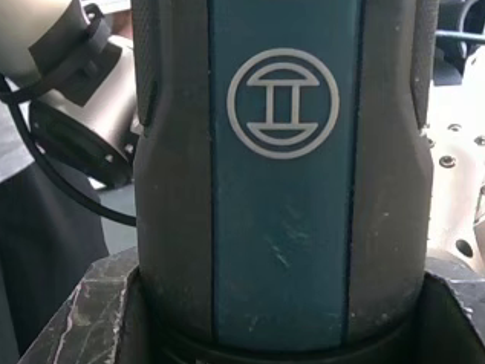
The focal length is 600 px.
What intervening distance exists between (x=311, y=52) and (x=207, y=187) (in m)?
0.018

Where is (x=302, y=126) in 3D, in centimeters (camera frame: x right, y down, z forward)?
(0.6, -0.6, 6.3)

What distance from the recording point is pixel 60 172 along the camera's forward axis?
0.996ft

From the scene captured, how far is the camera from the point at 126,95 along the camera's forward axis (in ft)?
0.904

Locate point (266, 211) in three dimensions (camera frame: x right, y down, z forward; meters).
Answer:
(0.003, 0.003, 0.066)

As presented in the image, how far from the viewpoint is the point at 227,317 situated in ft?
0.229

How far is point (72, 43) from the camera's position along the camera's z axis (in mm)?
262

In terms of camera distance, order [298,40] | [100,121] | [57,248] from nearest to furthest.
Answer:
[298,40], [100,121], [57,248]

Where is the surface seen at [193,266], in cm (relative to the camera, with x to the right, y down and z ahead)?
(-0.6, 1.0, 7.0)

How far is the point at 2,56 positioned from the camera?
0.829 feet

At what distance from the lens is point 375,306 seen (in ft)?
0.233

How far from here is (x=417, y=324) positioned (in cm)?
7.8

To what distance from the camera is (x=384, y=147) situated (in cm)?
6.5

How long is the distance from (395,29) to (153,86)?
0.088 ft

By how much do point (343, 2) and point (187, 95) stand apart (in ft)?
0.062

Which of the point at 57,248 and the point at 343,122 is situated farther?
the point at 57,248

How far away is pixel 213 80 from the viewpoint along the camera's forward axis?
0.063m

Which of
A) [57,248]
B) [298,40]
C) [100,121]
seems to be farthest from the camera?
[57,248]

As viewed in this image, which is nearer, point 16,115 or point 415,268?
point 415,268

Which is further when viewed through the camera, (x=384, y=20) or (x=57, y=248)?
(x=57, y=248)

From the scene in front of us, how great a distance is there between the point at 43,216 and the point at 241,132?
598 millimetres
